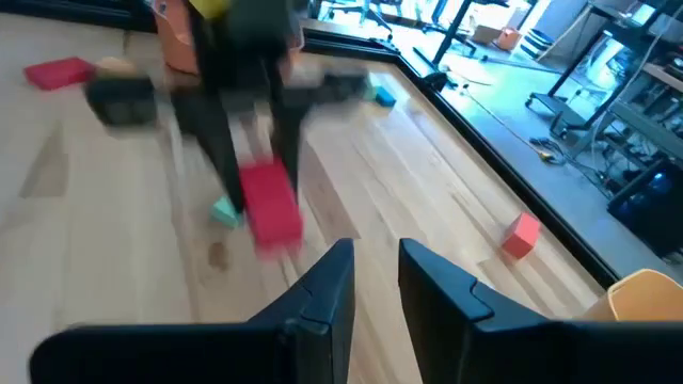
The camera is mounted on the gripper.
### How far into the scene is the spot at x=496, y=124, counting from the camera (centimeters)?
About 295.1cm

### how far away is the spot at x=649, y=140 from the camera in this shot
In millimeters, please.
About 2359mm

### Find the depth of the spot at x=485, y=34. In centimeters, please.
About 419.8cm

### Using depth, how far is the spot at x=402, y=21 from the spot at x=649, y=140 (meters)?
About 2.656m

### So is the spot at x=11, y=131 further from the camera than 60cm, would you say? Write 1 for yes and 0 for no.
0

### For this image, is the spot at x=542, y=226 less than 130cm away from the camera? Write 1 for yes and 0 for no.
1

